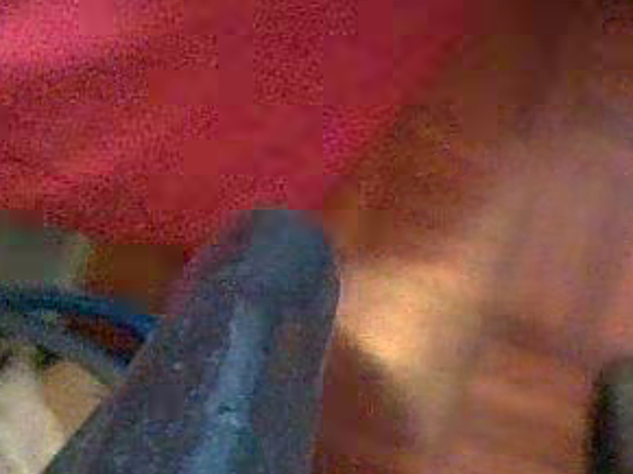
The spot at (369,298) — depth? It's about 708 millimetres away.
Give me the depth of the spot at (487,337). Close to 680 millimetres.
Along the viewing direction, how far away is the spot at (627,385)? Its depth is about 618 millimetres.
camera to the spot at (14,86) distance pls It's 417 millimetres away.
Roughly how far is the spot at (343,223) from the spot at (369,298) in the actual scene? Estimated: 65 millimetres.
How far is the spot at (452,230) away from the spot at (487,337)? I'd say 89 millimetres.
